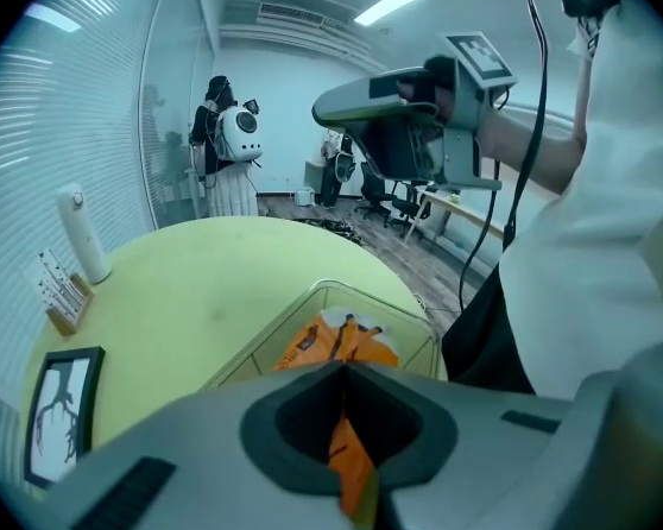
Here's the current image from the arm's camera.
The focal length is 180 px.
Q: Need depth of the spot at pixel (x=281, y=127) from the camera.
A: 238.8 centimeters
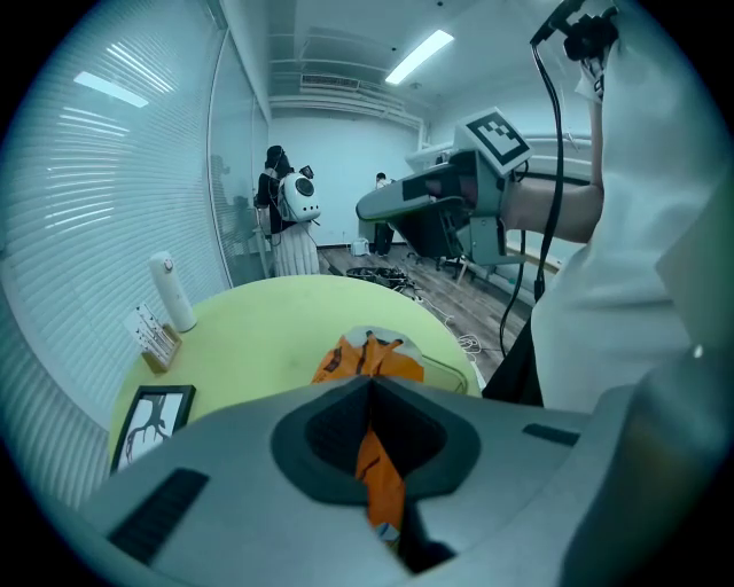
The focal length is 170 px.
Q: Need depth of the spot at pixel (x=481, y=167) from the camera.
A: 11.9 centimeters
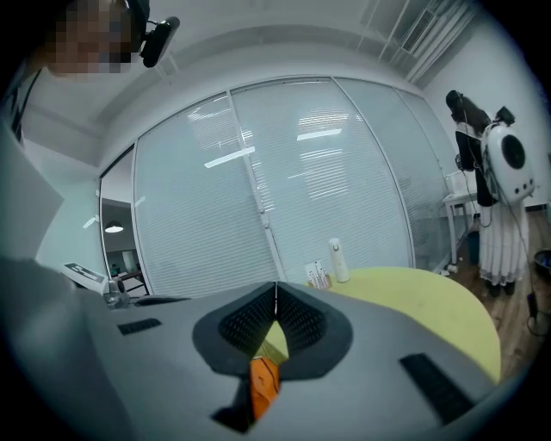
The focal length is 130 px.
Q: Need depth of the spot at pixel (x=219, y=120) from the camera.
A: 79.8 centimeters
